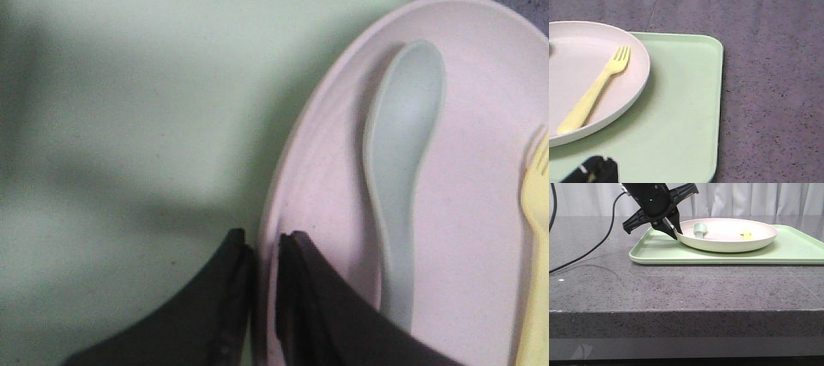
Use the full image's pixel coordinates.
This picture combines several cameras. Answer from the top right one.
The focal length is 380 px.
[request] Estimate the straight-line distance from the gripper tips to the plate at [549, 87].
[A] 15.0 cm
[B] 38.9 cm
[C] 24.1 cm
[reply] [B] 38.9 cm
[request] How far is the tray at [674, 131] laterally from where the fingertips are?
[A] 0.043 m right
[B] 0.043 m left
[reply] [B] 0.043 m left
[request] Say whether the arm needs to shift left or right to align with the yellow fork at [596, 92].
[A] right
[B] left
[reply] [B] left
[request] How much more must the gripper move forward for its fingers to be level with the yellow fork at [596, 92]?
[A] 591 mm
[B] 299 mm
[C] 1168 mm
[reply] [B] 299 mm
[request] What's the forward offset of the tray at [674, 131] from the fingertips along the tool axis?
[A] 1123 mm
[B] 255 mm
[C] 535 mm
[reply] [B] 255 mm
